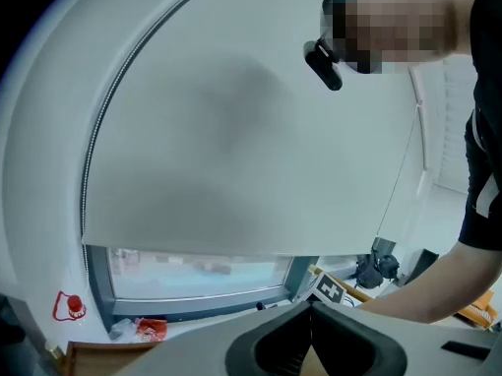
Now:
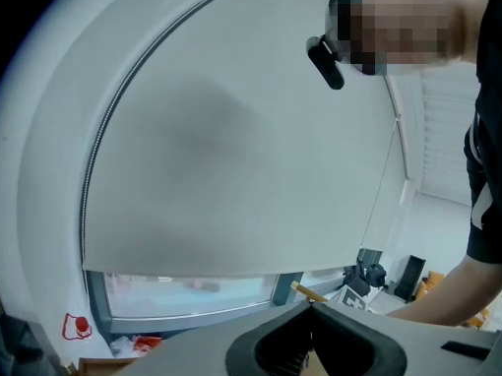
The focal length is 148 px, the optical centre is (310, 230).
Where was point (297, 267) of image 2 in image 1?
[313, 251]
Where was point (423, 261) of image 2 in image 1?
[436, 255]
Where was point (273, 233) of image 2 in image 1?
[291, 212]
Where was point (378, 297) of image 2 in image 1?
[388, 289]
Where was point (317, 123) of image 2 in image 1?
[340, 98]
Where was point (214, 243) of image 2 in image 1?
[228, 219]
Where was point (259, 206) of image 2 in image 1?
[278, 181]
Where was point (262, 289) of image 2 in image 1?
[274, 274]
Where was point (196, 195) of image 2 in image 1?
[210, 164]
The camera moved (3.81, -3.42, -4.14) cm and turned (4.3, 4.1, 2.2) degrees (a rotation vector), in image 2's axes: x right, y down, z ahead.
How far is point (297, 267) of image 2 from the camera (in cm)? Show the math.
Same point in image 1: (313, 251)
Lens distortion: small
Corrected for the turn = (313, 251) rotated by (-4.3, -4.1, -2.2) degrees = (303, 263)
Parallax in x = 303 − 297 = 6 px, too small to triangulate
Depth ≈ 76.6 cm
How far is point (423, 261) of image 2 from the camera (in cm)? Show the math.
Same point in image 1: (436, 255)
Lens distortion: too large to triangulate
Depth ≈ 295.2 cm
